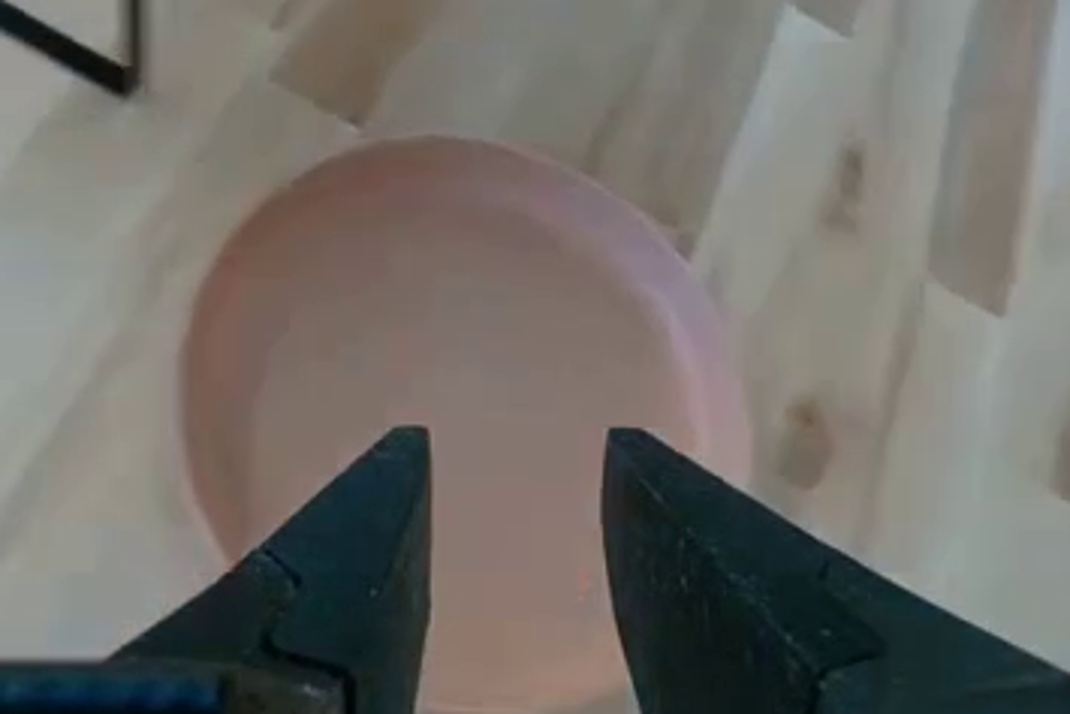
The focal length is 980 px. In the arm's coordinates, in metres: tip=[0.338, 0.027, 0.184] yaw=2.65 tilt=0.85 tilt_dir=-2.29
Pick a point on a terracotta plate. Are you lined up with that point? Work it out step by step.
Terracotta plate: pixel (465, 405)
Spot straight below the gripper: (308, 675)
Gap right in the image ≈ 0.047 m
Gap up in the image ≈ 0.086 m
Image right, in the arm's axes = (cos(yaw), sin(yaw)) = (cos(2.65), sin(2.65)) = (-0.882, 0.472)
Image up, in the arm's axes = (-sin(yaw), cos(yaw)) = (-0.472, -0.882)
Move = gap right × image right + gap up × image up = 0.047 × (-0.882, 0.472) + 0.086 × (-0.472, -0.882) = (-0.082, -0.054) m
Goal = tip + move = (0.338, 0.027) + (-0.082, -0.054) = (0.256, -0.027) m
Length of the move = √((-0.082)² + (-0.054)²) = 0.098 m
Lined up (within 0.02 m)? 0.098 ≥ 0.02, so no
